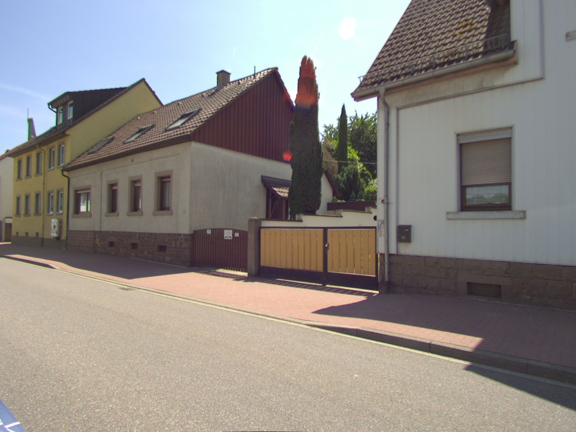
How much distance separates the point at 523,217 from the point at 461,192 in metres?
1.14

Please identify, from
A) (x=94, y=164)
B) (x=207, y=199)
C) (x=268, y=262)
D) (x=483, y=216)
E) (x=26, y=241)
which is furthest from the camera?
(x=26, y=241)

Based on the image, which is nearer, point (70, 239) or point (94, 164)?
point (94, 164)

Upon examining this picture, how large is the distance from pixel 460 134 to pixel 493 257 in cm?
243

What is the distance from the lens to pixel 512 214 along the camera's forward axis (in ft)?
22.6

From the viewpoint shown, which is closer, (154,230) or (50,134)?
(154,230)

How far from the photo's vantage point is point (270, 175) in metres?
16.5

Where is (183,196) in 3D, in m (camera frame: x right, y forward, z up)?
(-3.89, 13.11, 0.70)

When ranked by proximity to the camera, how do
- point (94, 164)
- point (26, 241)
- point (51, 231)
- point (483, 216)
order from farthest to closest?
point (26, 241) → point (51, 231) → point (94, 164) → point (483, 216)

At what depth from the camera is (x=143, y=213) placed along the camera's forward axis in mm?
14817

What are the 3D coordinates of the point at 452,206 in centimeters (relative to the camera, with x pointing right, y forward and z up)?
(333, 751, 20)

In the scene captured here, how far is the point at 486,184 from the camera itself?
7.36 meters

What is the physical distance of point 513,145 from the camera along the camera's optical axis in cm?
690

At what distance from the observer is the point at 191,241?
1290cm

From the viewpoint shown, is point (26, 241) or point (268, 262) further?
point (26, 241)

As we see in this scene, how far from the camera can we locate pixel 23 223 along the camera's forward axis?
82.0ft

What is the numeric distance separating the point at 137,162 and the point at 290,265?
9045mm

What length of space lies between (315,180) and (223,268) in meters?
4.51

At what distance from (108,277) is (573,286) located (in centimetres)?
1140

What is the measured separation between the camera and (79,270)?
12.3 m

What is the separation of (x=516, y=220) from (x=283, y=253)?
5603 mm

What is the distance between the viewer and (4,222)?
2888 cm

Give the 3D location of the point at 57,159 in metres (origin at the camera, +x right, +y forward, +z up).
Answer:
(-14.23, 21.38, 3.39)
